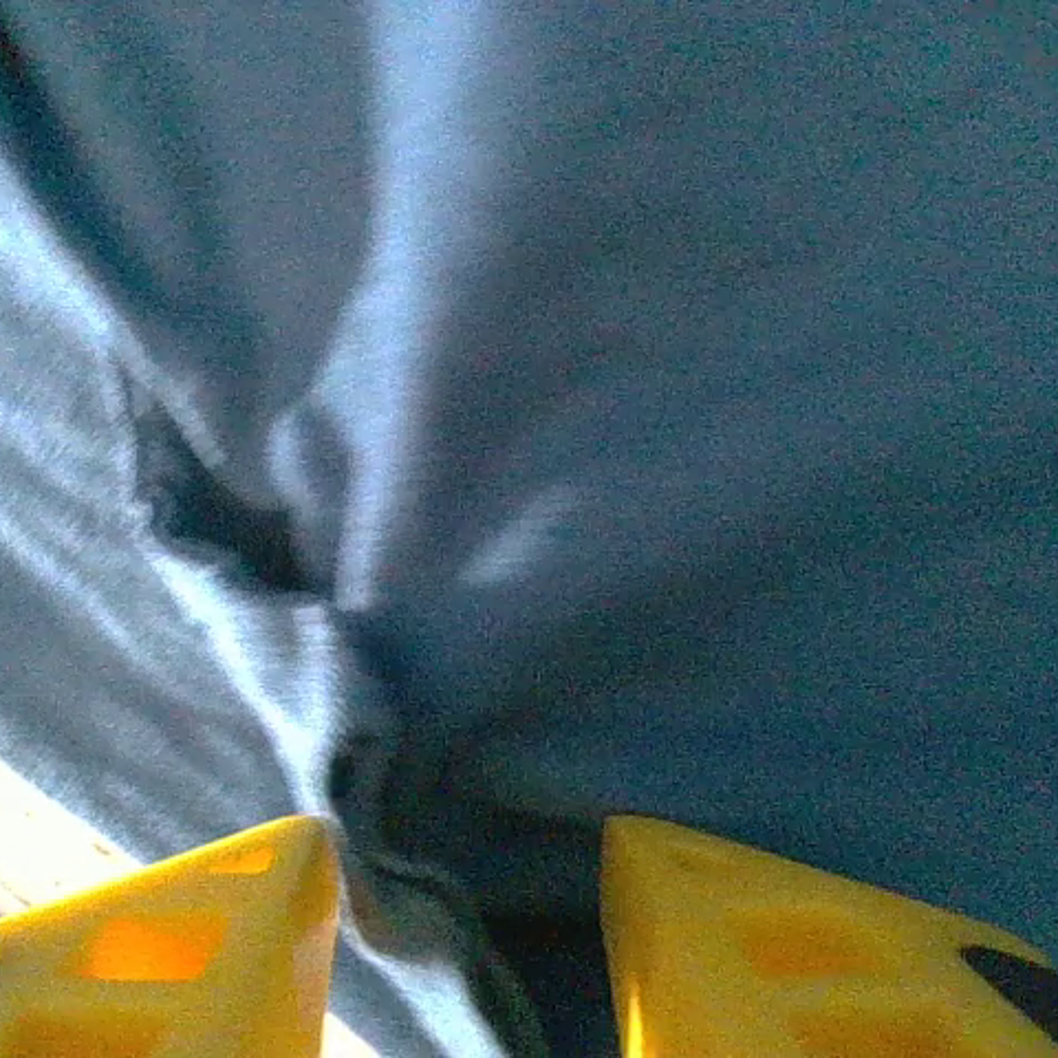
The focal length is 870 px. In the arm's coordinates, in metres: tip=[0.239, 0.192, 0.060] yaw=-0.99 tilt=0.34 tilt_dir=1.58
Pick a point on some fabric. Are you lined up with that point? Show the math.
Fabric: pixel (463, 430)
Where the gripper would land: (501, 787)
Gap right in the picture ≈ -0.009 m
Gap up in the picture ≈ 0.042 m
Picture right, in the arm's axes = (cos(yaw), sin(yaw)) = (cos(-0.99), sin(-0.99)) = (0.549, -0.836)
Picture up, in the arm's axes = (-sin(yaw), cos(yaw)) = (0.836, 0.549)
Move = gap right × picture right + gap up × picture up = -0.009 × (0.549, -0.836) + 0.042 × (0.836, 0.549) = (0.030, 0.031) m
Target = tip + move = (0.239, 0.192) + (0.030, 0.031) = (0.269, 0.223) m
Length of the move = √(0.030² + 0.031²) = 0.043 m
Lined up (within 0.02 m)? 0.043 ≥ 0.02, so no
